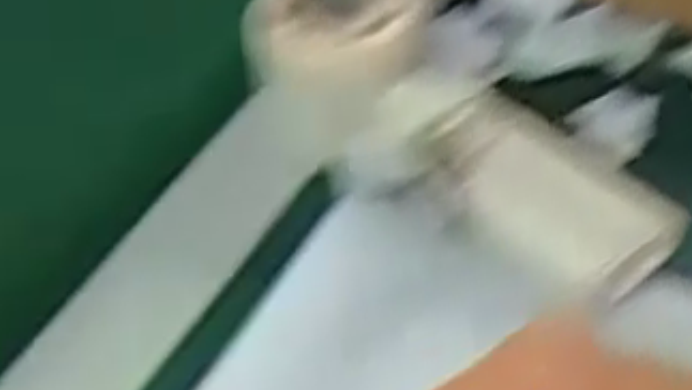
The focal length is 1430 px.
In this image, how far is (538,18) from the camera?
22.45 inches

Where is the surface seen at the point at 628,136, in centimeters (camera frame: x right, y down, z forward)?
(10.3, -2.1, 51.8)

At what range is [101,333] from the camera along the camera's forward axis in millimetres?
478

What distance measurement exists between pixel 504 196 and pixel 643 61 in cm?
10.6

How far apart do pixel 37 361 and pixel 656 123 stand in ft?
0.763

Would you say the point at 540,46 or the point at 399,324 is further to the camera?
the point at 540,46

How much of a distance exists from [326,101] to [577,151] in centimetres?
9.1

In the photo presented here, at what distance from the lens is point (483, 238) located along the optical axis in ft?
1.533

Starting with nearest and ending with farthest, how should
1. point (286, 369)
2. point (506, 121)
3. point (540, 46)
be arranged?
point (286, 369) < point (506, 121) < point (540, 46)

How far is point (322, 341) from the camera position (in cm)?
44.8

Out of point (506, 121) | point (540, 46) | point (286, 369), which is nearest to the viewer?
point (286, 369)

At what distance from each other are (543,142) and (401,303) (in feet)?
0.268

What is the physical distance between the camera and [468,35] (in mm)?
560

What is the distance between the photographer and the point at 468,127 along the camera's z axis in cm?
49.1

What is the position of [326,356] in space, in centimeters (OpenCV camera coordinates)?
(-0.6, 5.0, 44.7)

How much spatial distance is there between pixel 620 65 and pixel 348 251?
0.498 feet

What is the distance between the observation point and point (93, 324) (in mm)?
474

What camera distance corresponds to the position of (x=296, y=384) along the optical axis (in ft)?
1.451

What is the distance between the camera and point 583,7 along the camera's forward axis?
0.573 m

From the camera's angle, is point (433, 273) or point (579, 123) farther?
point (579, 123)

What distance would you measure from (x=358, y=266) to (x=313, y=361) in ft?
0.114

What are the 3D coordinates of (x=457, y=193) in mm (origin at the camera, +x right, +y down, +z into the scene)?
(37, 0, 474)
